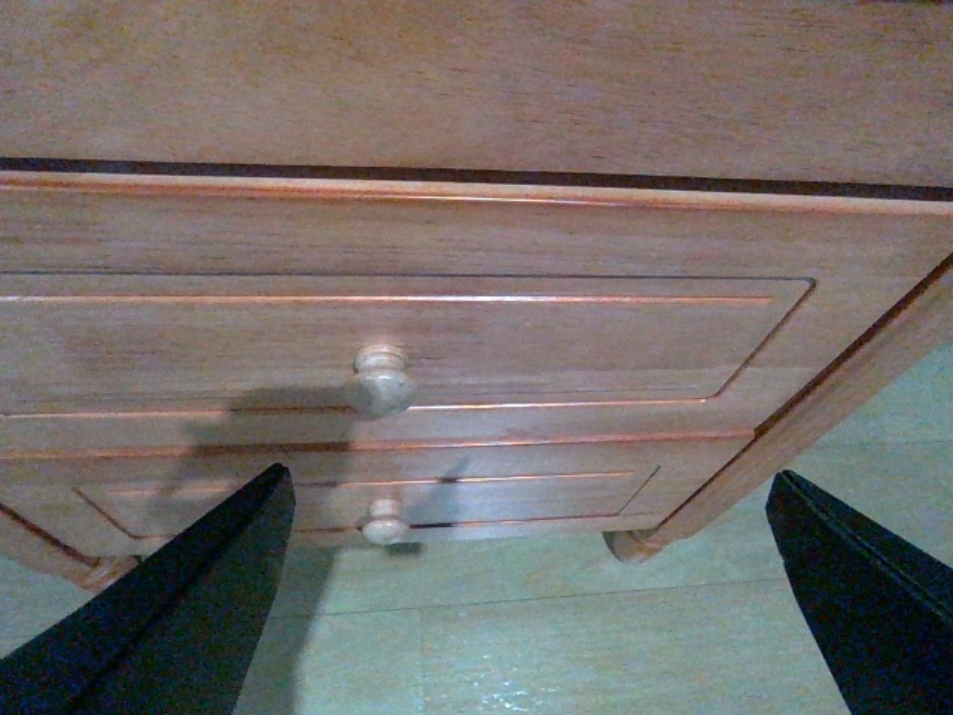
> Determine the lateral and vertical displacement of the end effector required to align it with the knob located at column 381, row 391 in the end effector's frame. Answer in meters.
0.039m left; 0.034m down.
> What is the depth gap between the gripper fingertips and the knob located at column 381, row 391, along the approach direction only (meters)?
0.085m.
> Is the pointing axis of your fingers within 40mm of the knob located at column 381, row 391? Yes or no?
No.
